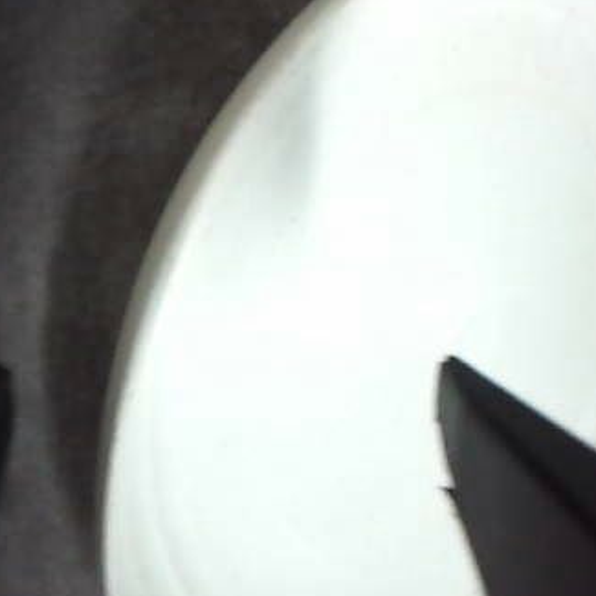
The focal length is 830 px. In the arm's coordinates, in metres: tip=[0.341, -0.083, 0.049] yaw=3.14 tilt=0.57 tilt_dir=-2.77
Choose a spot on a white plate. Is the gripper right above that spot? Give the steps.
White plate: pixel (512, 154)
Spot straight below the gripper: (169, 342)
Gap right in the image: about 0.086 m
Gap up in the image: about 0.026 m
Image right, in the arm's axes = (cos(yaw), sin(yaw)) = (cos(3.14), sin(3.14)) = (-1.000, 0.002)
Image up, in the arm's axes = (-sin(yaw), cos(yaw)) = (-0.002, -1.000)
Move = gap right * image right + gap up * image up = 0.086 * (-1.000, 0.002) + 0.026 * (-0.002, -1.000) = (-0.086, -0.026) m
New position = tip + move = (0.341, -0.083) + (-0.086, -0.026) = (0.255, -0.109) m
Distance to move = sqrt((-0.086)^2 + (-0.026)^2) = 0.090 m
Lined up (within 0.02 m)? 0.090 >= 0.02, so no
